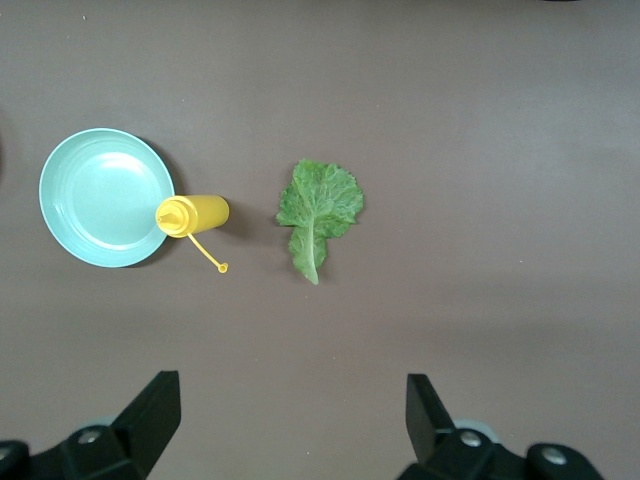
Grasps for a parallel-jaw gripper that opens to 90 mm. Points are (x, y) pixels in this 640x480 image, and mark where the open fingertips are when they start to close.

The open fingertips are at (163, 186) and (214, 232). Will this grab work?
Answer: Yes

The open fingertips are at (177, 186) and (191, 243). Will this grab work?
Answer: Yes

